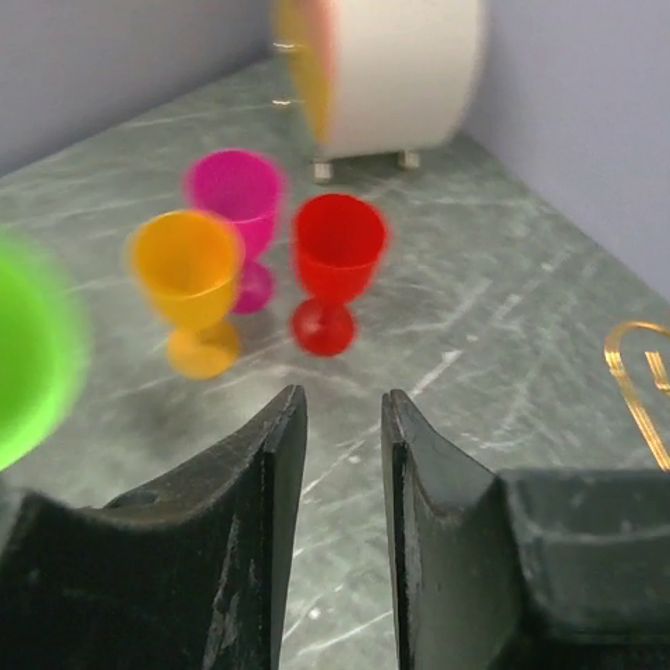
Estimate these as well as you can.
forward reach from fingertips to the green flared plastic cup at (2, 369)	28 millimetres
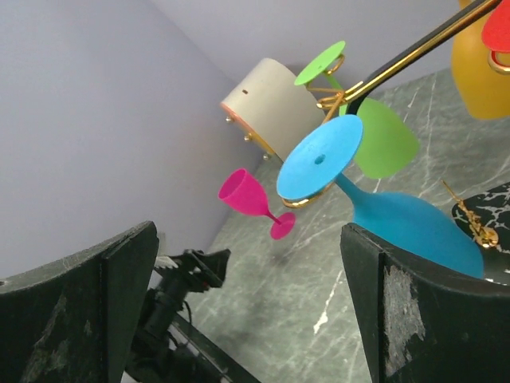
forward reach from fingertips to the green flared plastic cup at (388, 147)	210 millimetres
